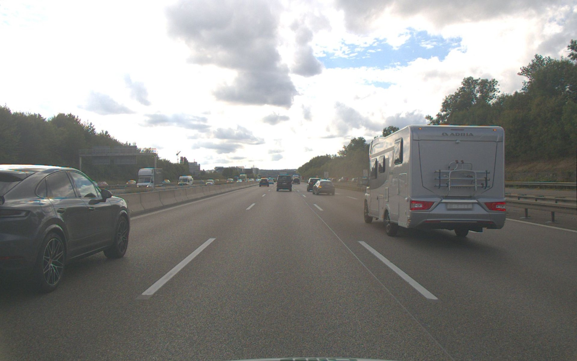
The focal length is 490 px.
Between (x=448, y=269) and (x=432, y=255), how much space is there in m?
1.68

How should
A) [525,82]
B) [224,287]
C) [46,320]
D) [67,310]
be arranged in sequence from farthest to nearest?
[525,82]
[224,287]
[67,310]
[46,320]

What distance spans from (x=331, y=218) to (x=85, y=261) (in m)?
12.1

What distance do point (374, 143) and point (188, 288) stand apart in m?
10.2

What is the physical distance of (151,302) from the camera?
236 inches

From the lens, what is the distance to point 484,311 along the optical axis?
5703 millimetres

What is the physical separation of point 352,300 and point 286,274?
195 centimetres

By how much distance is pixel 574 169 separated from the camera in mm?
46642

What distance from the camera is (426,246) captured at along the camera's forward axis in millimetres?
11139

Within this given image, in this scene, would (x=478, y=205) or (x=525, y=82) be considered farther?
(x=525, y=82)

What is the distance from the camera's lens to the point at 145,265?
334 inches

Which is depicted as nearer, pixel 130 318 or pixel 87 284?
pixel 130 318

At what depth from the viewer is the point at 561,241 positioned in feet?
40.4

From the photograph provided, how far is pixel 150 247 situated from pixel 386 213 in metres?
6.57

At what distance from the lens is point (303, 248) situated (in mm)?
10695

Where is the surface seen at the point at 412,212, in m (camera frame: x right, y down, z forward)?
(2.75, 0.76, 11.24)

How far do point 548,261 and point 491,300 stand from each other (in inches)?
150

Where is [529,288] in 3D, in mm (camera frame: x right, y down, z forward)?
(3438, 1526, 7044)

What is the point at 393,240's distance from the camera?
12.4 metres

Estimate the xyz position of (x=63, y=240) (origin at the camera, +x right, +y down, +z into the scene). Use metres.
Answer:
(-3.21, 0.84, 6.78)

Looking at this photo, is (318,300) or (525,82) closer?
(318,300)

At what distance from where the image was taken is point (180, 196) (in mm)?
30634

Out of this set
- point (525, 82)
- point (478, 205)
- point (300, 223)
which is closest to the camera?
point (478, 205)
